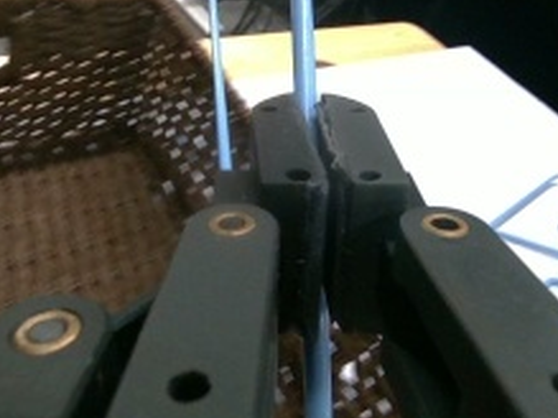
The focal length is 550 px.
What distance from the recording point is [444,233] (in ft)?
0.261

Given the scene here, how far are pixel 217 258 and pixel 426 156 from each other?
48.3cm

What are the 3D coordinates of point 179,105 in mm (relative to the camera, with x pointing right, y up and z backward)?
(-62, 64, -340)

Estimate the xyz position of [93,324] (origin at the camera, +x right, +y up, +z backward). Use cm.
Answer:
(-2.1, -1.3, -6.3)

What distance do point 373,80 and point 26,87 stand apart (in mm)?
380

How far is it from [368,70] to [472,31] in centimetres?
96.3

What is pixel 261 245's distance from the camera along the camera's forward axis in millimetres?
76

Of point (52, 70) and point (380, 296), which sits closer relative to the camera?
point (380, 296)

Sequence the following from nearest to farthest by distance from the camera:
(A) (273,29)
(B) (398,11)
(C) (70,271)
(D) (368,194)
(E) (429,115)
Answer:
(D) (368,194) < (C) (70,271) < (E) (429,115) < (B) (398,11) < (A) (273,29)

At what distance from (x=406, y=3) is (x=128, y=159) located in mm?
1386

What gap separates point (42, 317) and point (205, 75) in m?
0.264

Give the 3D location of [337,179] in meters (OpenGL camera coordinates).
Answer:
(0.010, 0.005, -0.092)

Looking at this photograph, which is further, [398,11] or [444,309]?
[398,11]

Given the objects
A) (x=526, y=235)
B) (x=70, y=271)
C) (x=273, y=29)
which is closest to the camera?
(x=70, y=271)

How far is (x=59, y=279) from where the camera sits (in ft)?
1.016

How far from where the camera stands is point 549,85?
1.306m

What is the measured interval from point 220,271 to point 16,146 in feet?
1.093

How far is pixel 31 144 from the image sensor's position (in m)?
0.362

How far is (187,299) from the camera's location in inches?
2.57

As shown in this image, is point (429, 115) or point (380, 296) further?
point (429, 115)

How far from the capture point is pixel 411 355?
83mm

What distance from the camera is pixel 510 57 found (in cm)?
136.6

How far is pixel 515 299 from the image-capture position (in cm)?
6.6
